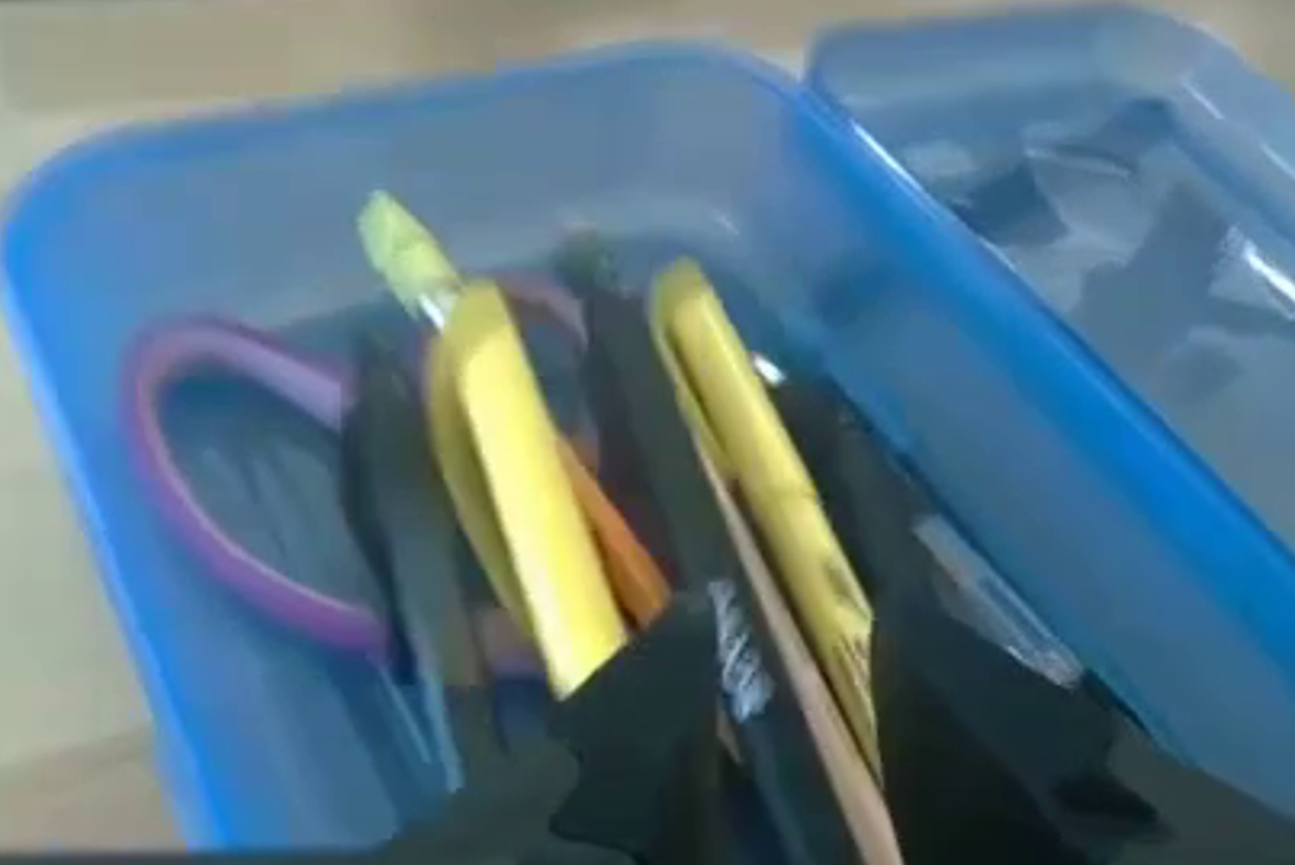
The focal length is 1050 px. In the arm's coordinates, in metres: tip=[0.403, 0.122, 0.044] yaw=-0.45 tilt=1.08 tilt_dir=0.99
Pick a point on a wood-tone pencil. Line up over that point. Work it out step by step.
Wood-tone pencil: pixel (849, 779)
Spot straight below the gripper: (738, 770)
Gap right in the image ≈ 0.015 m
Gap up in the image ≈ 0.001 m
Image right, in the arm's axes = (cos(yaw), sin(yaw)) = (cos(-0.45), sin(-0.45)) = (0.900, -0.435)
Image up, in the arm's axes = (-sin(yaw), cos(yaw)) = (0.435, 0.900)
Move = gap right * image right + gap up * image up = 0.015 * (0.900, -0.435) + 0.001 * (0.435, 0.900) = (0.014, -0.006) m
Goal = tip + move = (0.403, 0.122) + (0.014, -0.006) = (0.417, 0.116) m
Distance to move = sqrt(0.014^2 + (-0.006)^2) = 0.015 m
Lined up to begin with (within 0.02 m)? 0.015 < 0.02, so yes
